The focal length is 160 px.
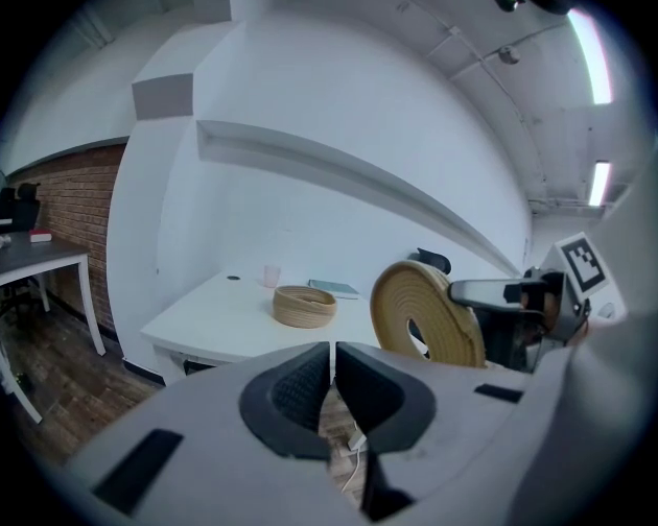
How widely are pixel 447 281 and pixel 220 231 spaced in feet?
3.004

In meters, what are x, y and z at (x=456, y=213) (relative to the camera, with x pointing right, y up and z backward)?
(0.958, 0.371, -0.960)

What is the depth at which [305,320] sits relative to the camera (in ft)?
1.435

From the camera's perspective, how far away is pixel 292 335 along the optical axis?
1.295 feet

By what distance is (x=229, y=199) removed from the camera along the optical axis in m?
0.702

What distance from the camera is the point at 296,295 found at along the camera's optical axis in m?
0.548

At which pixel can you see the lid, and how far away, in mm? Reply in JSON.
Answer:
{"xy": [428, 312], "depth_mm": 174}

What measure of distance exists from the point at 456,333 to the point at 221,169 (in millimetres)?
1041

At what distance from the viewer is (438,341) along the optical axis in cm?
16.2

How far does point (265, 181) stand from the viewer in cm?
73.6

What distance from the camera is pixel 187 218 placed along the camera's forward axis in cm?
64.9

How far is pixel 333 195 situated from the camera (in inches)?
33.41

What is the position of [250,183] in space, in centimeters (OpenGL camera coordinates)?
(-40.9, 41.4, -71.6)

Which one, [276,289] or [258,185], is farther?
[258,185]

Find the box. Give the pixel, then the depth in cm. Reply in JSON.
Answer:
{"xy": [304, 304], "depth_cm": 43.0}

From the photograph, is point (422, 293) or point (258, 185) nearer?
point (422, 293)

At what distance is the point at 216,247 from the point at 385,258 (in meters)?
1.014

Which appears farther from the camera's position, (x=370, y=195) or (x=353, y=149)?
(x=370, y=195)

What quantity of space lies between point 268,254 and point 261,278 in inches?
5.36
